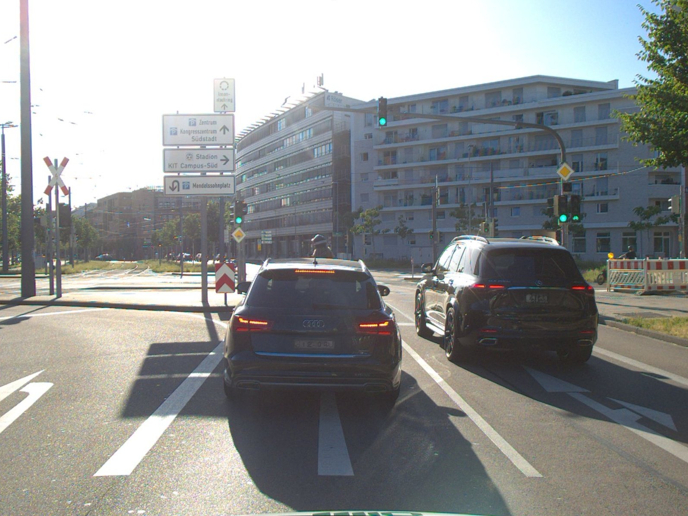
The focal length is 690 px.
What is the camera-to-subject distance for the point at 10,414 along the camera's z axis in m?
6.79

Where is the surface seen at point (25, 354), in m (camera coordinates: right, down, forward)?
(-5.07, 1.46, 10.95)

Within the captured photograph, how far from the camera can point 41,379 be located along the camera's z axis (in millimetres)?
8907

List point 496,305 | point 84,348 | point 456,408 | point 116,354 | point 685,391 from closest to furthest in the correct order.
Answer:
point 456,408 < point 685,391 < point 496,305 < point 116,354 < point 84,348

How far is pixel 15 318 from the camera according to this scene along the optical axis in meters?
17.0

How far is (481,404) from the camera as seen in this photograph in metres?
7.30

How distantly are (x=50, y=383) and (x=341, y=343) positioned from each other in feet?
13.3

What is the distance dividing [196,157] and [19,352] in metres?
8.99

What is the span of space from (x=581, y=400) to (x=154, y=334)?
8233 mm

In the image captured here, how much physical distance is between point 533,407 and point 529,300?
228 centimetres

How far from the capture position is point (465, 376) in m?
8.82

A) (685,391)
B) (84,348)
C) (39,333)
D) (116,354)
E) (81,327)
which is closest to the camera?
(685,391)

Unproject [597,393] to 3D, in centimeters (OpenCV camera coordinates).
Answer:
(285, 145, 789)

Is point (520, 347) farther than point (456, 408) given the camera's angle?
Yes

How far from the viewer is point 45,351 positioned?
1121cm

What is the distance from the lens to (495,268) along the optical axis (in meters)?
9.37

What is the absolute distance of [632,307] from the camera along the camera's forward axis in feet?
58.3

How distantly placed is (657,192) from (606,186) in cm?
548

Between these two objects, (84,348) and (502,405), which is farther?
(84,348)

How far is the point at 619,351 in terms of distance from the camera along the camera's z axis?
11227mm

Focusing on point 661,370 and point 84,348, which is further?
point 84,348

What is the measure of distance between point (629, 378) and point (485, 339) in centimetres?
185

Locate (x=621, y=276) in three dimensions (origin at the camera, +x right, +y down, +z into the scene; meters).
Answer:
(9.46, 0.60, 23.81)
